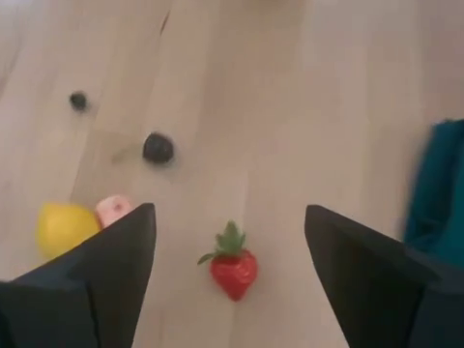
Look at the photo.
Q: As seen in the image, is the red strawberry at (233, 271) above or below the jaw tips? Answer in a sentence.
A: The red strawberry at (233, 271) appears below the jaw tips in the image.
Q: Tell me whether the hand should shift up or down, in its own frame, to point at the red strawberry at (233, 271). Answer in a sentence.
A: To aim directly at the red strawberry at (233, 271), the end effector must shift, in its own frame, down.
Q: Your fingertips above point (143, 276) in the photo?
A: Yes.
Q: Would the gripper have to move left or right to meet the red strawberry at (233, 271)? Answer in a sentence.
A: For alignment with the red strawberry at (233, 271), the direction of travel is right.
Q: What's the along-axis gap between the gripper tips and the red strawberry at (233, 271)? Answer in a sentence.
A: Along where the gripper points, the separation between its tips and the red strawberry at (233, 271) is 2.6 in.
